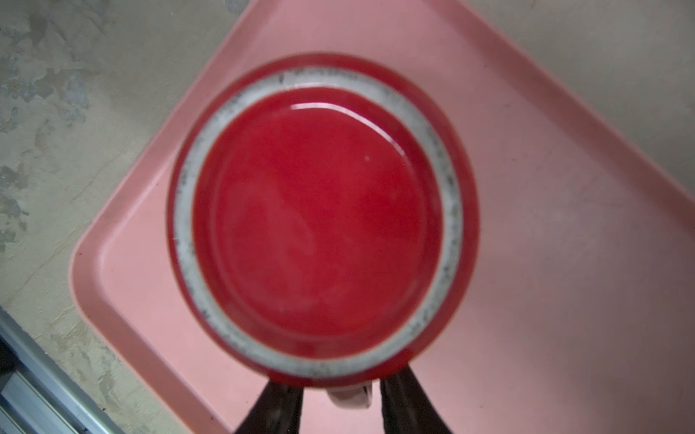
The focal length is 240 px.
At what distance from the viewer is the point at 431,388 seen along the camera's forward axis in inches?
5.56

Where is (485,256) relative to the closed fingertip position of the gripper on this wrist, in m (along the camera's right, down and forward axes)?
(0.081, -0.028, 0.043)

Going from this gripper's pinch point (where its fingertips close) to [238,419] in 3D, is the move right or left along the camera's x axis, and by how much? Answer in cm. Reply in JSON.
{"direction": "left", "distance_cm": 6.5}

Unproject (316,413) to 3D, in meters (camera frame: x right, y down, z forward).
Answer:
(-0.016, 0.113, 0.148)

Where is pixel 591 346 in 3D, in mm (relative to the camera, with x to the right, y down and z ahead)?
(135, 68, 133)

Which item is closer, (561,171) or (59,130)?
(561,171)

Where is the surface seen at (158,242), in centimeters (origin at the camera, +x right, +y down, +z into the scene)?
(-11.7, 1.7, 15.5)

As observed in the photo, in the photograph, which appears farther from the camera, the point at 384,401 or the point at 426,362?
the point at 426,362

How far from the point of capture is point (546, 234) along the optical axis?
0.439 ft

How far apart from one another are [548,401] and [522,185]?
4.48 inches

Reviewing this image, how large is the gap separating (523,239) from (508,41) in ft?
0.32

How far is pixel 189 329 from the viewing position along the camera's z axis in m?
0.15

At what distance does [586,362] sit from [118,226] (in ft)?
0.94

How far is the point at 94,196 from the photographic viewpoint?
0.532 feet

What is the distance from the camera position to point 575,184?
132 mm

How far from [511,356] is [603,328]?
0.165 ft

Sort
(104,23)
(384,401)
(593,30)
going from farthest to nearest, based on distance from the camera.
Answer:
(104,23) → (593,30) → (384,401)

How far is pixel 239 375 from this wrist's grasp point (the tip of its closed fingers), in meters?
0.10

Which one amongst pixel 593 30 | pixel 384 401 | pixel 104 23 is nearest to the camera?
pixel 384 401

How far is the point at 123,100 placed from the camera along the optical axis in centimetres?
15.9

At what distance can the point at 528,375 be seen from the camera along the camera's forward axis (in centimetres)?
13.6

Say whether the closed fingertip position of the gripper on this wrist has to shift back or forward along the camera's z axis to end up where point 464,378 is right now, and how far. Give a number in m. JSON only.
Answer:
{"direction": "forward", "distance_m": 0.045}

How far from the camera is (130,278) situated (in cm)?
15.7

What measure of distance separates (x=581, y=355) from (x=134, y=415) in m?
0.28

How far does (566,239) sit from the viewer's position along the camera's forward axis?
0.13 meters

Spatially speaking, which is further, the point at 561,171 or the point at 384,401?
the point at 561,171
